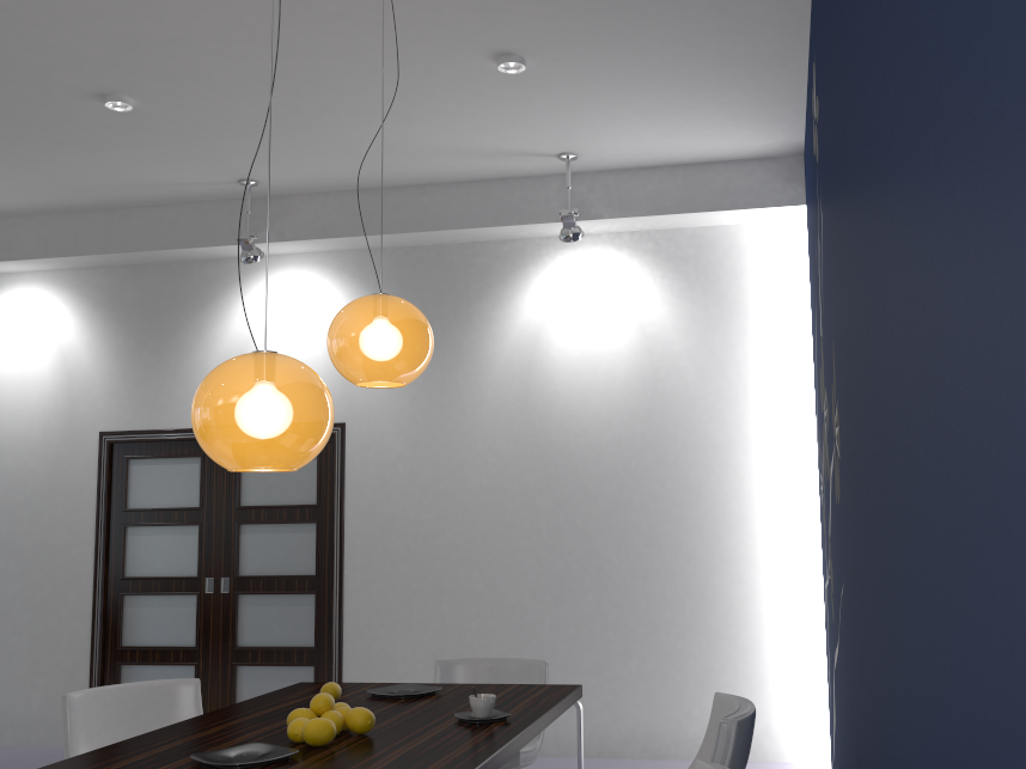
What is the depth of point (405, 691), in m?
3.805
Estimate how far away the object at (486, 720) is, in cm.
327.3
